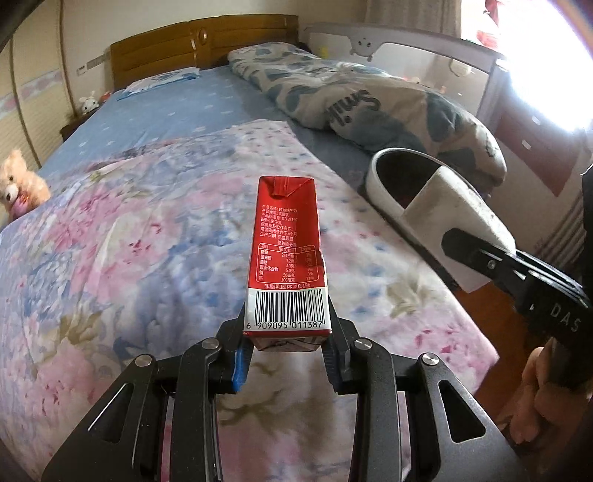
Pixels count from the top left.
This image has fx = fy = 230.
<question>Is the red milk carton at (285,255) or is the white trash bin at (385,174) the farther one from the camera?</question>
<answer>the white trash bin</answer>
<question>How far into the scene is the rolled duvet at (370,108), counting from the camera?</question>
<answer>15.8 inches</answer>
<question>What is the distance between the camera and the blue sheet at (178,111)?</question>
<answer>28.7 inches</answer>
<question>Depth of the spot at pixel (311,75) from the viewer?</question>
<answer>32.9 inches</answer>
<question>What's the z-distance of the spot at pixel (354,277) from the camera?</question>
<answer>7.3 inches</answer>
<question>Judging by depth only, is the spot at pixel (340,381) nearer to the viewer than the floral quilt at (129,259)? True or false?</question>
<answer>true</answer>
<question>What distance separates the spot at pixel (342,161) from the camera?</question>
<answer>17.1 inches</answer>
